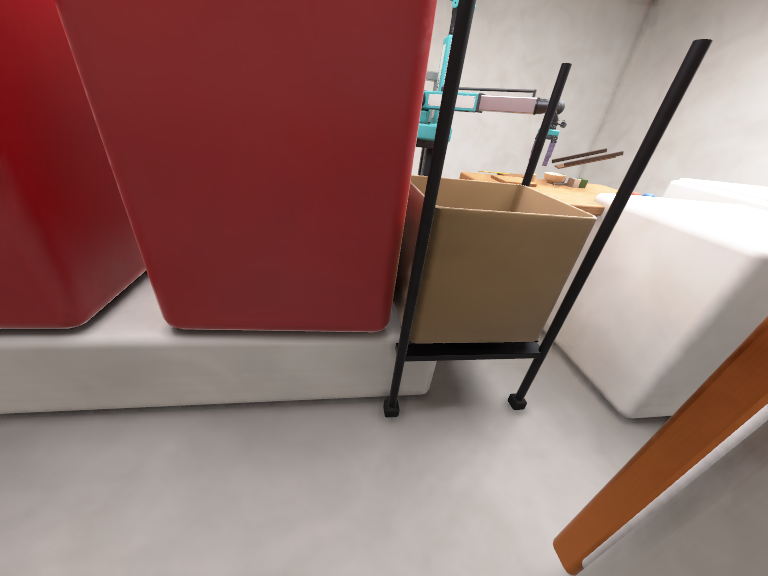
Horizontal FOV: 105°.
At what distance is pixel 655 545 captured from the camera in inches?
16.23

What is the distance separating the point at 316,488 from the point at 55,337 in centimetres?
96.4

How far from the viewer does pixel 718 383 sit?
0.474m

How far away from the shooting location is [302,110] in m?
0.700

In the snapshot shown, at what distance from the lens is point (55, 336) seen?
0.946 meters

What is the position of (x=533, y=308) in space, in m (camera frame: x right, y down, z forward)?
(0.538, 0.074, 1.070)

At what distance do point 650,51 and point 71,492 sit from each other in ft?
21.551

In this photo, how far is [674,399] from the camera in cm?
129.1

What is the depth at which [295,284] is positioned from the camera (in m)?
0.940

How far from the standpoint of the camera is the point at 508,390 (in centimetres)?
142.5

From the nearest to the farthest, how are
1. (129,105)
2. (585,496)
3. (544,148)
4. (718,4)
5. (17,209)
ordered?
(129,105), (17,209), (585,496), (718,4), (544,148)

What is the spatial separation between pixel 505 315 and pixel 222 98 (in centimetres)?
103.9

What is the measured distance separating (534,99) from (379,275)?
1410mm

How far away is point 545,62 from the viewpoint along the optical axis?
4100 millimetres

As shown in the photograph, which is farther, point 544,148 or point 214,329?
point 544,148

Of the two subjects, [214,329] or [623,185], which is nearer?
[623,185]

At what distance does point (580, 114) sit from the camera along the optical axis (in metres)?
4.520

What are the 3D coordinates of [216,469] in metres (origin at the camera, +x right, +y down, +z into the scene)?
(-0.560, 0.606, 0.992)

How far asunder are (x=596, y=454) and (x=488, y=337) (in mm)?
668

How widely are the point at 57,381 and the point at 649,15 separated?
675.8 centimetres

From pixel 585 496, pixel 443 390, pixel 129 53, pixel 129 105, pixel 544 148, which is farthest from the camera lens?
pixel 544 148

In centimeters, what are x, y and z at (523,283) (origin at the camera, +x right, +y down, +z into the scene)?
(47.1, -1.5, 100.3)

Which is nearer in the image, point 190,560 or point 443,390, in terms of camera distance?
point 190,560
